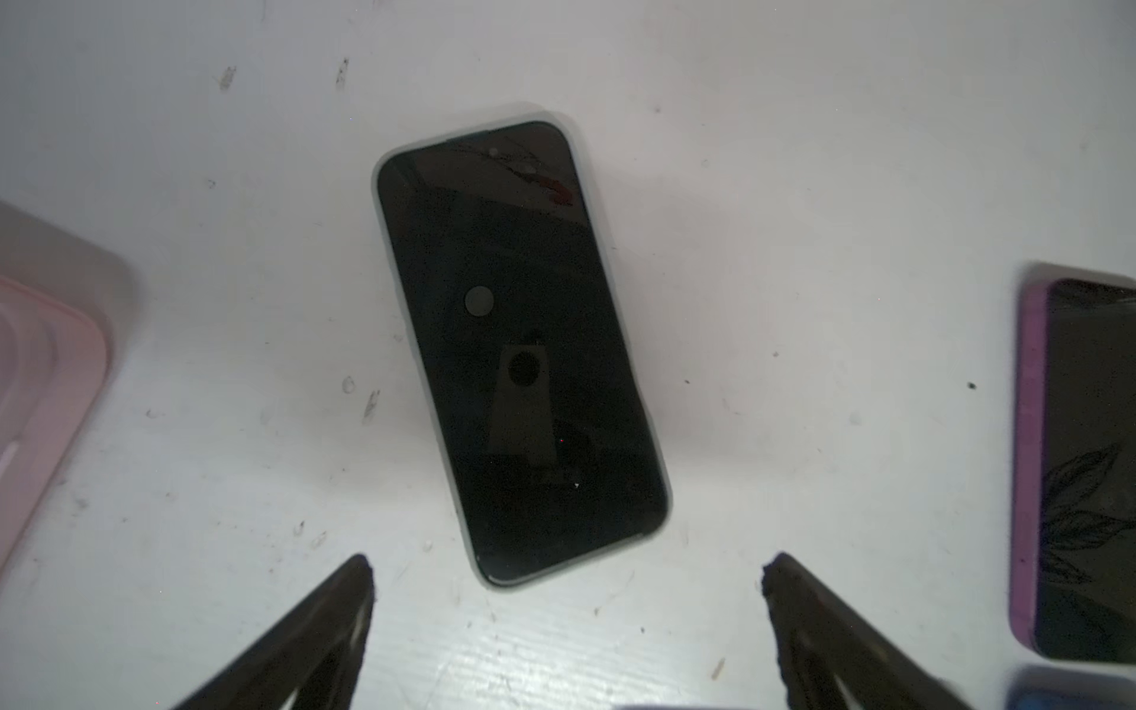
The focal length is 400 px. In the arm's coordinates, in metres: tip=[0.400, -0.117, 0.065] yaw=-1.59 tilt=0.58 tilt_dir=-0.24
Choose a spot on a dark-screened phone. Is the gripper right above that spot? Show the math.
Dark-screened phone: at (522, 351)
Spot straight below the gripper: (547, 516)
Gap right in the image: about -0.009 m
Gap up in the image: about 0.054 m
Image right, in the arm's axes = (cos(yaw), sin(yaw)) = (cos(-1.59), sin(-1.59)) = (-0.019, -1.000)
Image up, in the arm's axes = (-sin(yaw), cos(yaw)) = (1.000, -0.019)
Move = gap right * image right + gap up * image up = -0.009 * (-0.019, -1.000) + 0.054 * (1.000, -0.019) = (0.054, 0.008) m
Goal = tip + move = (0.400, -0.117) + (0.054, 0.008) = (0.454, -0.109) m
Length of the move = sqrt(0.054^2 + 0.008^2) = 0.055 m
Lined up (within 0.02 m)? 0.055 >= 0.02, so no
